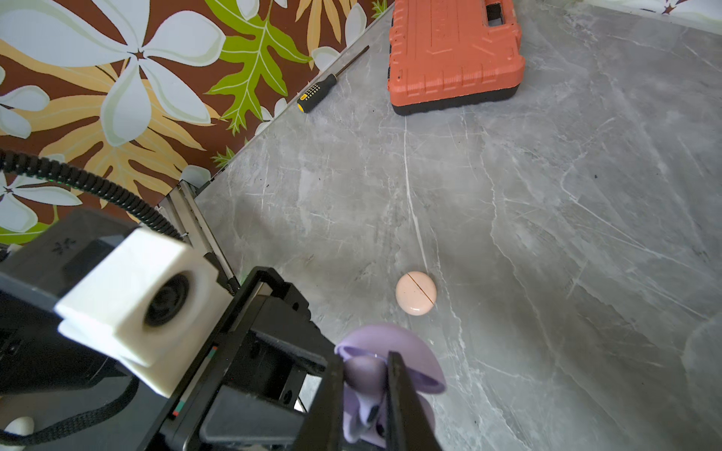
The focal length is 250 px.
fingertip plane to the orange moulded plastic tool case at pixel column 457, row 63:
36.9 cm
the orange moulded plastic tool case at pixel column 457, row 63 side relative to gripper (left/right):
right
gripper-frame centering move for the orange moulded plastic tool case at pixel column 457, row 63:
right by 14.0 cm and up by 12.0 cm
